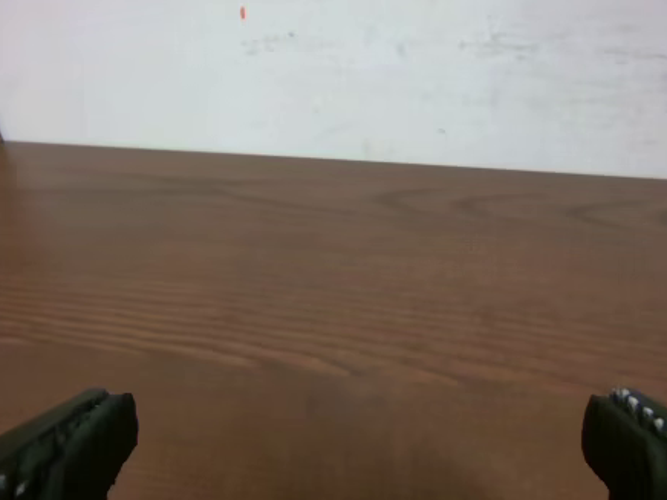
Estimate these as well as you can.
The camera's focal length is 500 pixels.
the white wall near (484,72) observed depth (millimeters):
539
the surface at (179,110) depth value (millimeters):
623
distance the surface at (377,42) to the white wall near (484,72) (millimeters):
124
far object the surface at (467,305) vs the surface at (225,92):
surface at (225,92)
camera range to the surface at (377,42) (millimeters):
541
